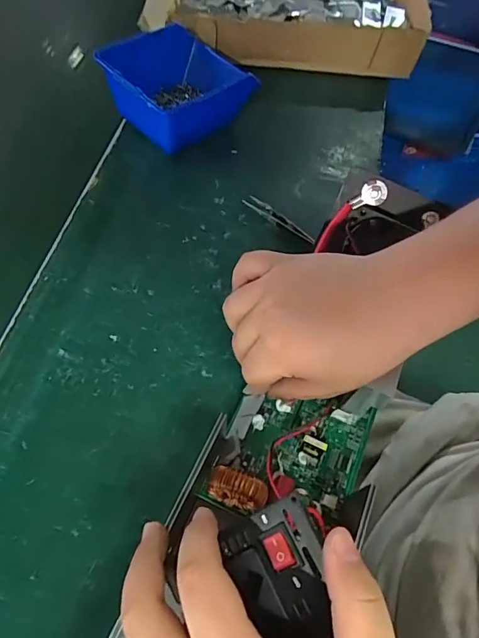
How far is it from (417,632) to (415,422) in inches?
8.16

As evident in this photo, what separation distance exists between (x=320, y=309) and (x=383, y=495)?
0.780ft

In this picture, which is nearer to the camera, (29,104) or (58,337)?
(58,337)

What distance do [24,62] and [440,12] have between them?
3.797 ft

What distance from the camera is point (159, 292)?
15.39 inches

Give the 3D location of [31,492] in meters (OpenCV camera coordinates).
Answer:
(-0.140, 0.116, 0.302)

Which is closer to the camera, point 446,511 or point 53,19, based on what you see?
point 446,511

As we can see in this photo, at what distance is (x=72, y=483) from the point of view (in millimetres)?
307

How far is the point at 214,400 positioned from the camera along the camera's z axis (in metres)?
0.339

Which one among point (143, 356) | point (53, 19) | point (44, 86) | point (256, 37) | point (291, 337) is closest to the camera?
point (291, 337)

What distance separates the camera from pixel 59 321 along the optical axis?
0.370 meters

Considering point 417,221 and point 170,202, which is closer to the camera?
point 417,221

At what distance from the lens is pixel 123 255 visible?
0.403 meters

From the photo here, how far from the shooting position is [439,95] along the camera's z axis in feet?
3.430

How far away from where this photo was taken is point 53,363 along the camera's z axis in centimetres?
35.1

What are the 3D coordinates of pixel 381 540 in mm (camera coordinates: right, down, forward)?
(113, 177, 358)

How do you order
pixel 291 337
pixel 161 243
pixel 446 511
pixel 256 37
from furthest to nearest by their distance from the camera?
pixel 256 37 → pixel 161 243 → pixel 446 511 → pixel 291 337

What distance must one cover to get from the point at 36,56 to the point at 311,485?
48.48 inches

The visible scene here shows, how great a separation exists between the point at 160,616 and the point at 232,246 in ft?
1.002

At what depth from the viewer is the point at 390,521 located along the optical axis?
1.206 feet

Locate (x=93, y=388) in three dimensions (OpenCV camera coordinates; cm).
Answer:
(-11.2, 5.3, 34.4)

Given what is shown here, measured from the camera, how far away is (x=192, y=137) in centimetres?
46.4

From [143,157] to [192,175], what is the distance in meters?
0.056
